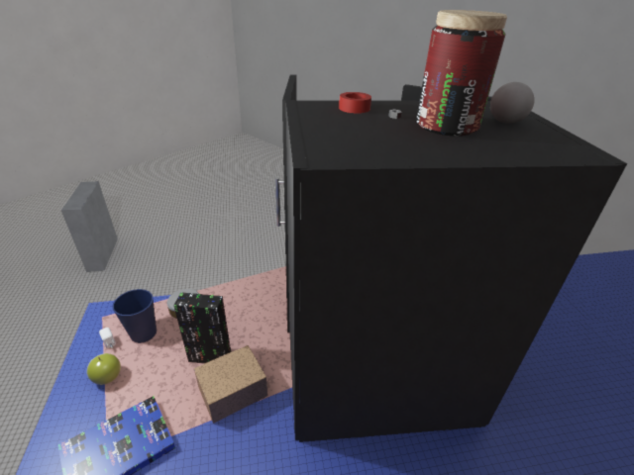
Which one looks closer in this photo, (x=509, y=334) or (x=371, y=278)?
(x=371, y=278)

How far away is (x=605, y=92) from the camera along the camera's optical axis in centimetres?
211.3

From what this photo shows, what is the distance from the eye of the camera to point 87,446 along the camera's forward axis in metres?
0.702

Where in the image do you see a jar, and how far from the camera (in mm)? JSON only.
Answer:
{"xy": [460, 70], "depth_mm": 461}

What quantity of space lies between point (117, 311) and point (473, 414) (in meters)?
0.797

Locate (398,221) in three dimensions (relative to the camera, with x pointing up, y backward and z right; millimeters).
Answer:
(20, -462, 99)

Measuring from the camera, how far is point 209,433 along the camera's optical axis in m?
0.748

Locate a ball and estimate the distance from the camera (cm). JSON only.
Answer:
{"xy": [512, 102], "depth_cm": 52.3}

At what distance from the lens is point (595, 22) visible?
6.635 feet

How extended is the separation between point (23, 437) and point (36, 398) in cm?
18.3

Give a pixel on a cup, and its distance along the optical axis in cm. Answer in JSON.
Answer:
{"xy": [140, 322], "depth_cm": 87.4}

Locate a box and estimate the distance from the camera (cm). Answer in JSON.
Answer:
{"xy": [202, 327], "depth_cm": 80.5}

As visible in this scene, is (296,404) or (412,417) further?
(412,417)

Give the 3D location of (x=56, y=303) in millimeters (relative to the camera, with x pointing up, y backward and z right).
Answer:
(-375, -2178, -1481)

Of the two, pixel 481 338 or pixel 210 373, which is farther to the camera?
pixel 210 373

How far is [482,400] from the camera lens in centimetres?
71.5

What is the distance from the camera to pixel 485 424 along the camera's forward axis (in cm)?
76.8

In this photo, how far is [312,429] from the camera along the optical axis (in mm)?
717

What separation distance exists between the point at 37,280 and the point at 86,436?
6.745ft

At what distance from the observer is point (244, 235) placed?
2788 mm

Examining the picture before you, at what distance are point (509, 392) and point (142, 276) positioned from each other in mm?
2165
